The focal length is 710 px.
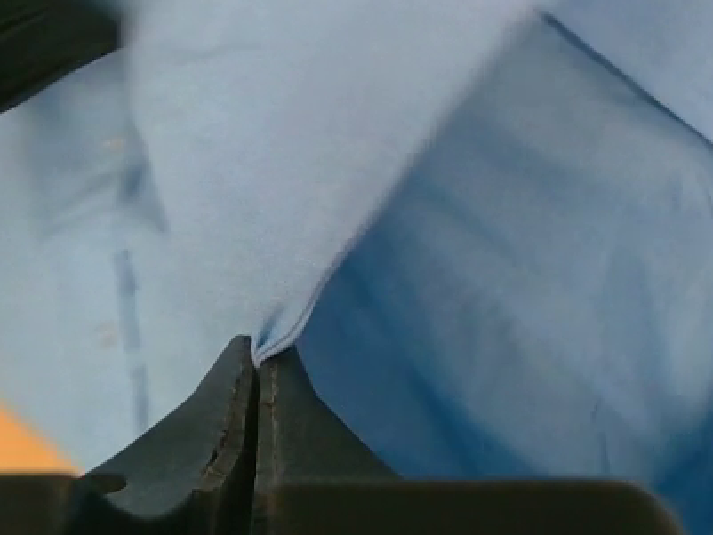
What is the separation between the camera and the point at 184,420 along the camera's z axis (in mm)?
94

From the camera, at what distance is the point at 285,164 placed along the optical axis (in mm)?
237

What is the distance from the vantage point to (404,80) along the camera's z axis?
231 mm

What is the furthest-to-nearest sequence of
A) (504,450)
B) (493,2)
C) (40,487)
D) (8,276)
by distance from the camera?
1. (8,276)
2. (504,450)
3. (493,2)
4. (40,487)

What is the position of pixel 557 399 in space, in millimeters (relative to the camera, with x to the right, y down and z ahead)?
(74, 48, 268)

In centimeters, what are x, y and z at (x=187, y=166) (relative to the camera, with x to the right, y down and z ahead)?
(-6.2, -3.7, 25.1)

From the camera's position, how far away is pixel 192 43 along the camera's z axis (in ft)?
0.85

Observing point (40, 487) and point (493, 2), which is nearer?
point (40, 487)

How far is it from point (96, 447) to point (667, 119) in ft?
0.93

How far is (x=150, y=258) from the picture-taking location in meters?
0.29

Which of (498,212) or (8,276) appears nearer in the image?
(498,212)

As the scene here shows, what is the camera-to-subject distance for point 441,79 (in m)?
0.23

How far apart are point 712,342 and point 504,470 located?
8.6 cm

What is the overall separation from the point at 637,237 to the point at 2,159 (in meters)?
0.28

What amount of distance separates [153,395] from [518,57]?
0.20 meters

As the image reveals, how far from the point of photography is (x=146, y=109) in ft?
0.86

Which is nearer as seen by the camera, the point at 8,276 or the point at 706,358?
the point at 706,358

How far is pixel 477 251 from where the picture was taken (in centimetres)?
27.5

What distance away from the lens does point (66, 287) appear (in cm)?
31.9

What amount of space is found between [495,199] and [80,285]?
0.19m

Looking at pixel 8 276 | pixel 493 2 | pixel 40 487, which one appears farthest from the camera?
pixel 8 276

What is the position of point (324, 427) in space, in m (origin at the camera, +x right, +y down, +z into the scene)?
(-0.004, 0.021, 0.093)
